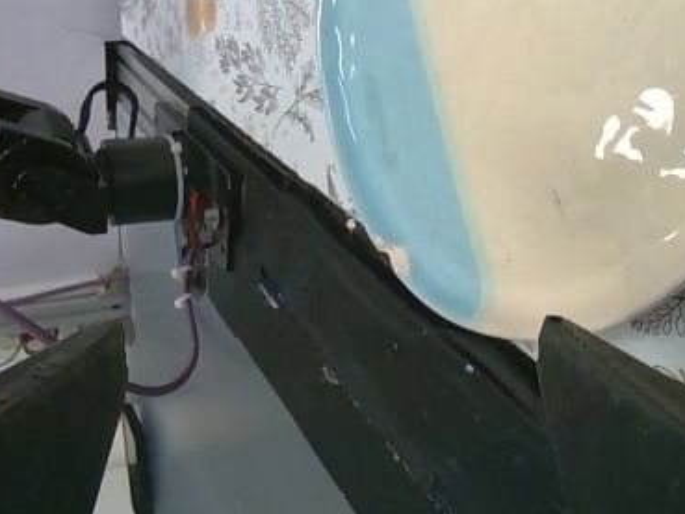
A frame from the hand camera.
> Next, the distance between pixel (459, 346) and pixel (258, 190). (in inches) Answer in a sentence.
I'd say 7.9 in.
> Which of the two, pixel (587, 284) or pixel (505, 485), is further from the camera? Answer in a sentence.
Pixel (505, 485) is deeper.
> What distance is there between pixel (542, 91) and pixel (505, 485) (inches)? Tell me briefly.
Approximately 5.1 in.
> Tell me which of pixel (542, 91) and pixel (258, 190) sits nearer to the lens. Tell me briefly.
Closer: pixel (542, 91)
